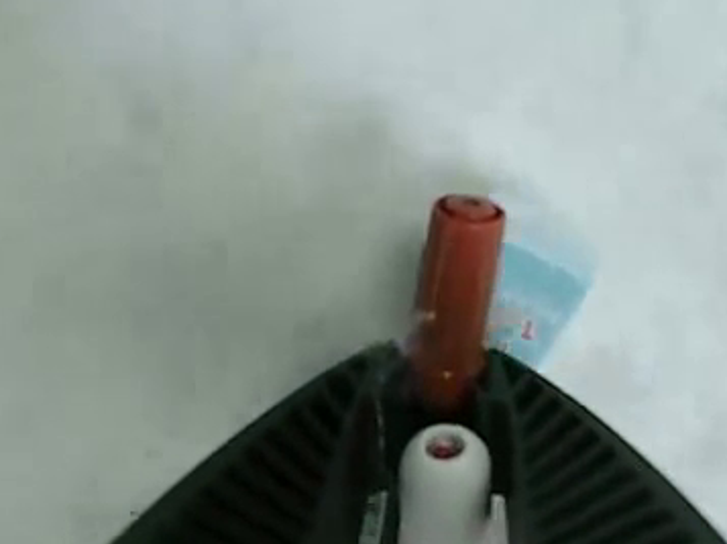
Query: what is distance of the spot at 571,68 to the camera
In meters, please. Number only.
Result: 0.14
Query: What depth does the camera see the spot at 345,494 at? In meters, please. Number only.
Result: 0.11
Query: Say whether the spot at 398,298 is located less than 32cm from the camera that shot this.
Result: yes
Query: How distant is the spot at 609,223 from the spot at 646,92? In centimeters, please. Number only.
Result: 2
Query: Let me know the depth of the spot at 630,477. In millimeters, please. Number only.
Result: 106
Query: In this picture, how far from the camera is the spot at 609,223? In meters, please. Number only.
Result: 0.14
